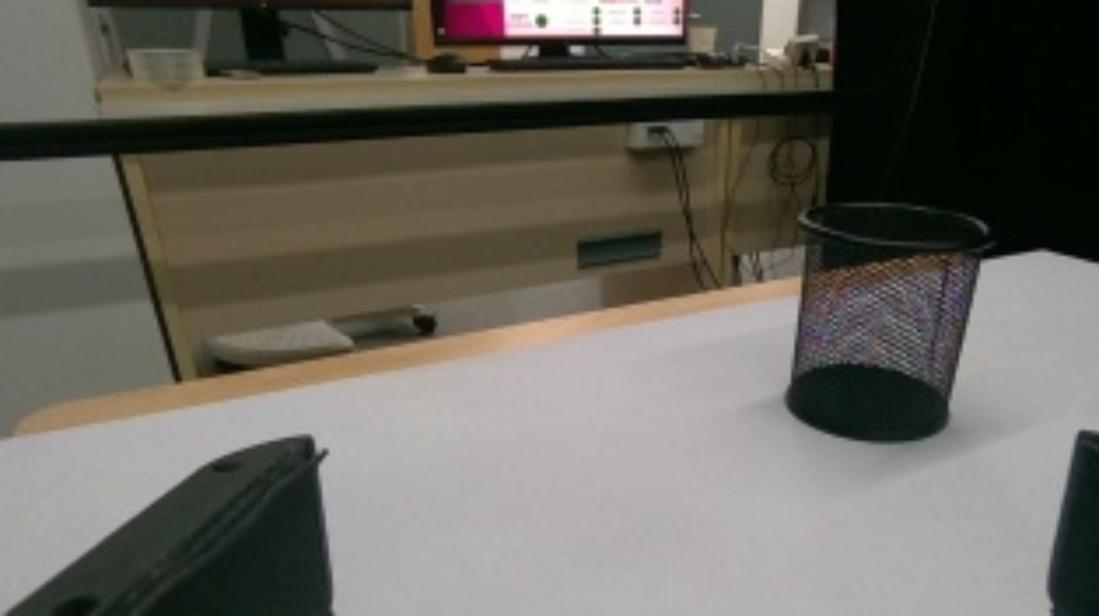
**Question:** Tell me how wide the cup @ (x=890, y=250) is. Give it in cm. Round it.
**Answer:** Around 7 centimeters, I'd say.

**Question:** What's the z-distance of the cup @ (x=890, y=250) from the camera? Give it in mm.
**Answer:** 327 millimeters or so.

